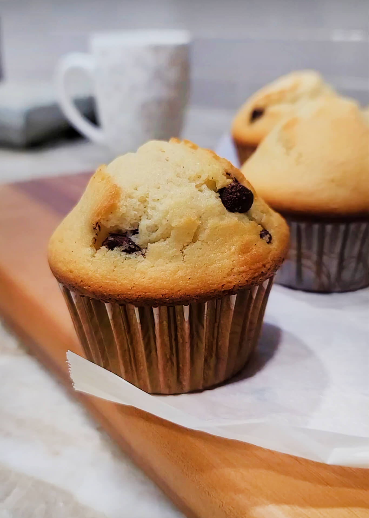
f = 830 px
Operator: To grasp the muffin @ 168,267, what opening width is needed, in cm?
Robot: roughly 7.4 cm
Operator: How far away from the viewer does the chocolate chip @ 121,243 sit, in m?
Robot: That's 0.241 m.
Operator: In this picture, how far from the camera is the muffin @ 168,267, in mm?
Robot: I'd estimate 237 mm.
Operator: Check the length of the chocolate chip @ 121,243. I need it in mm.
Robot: Estimated 11 mm.
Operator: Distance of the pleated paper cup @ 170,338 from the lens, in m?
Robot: It's about 0.248 m away.
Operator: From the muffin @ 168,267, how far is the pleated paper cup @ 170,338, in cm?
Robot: The distance is about 2.4 cm.
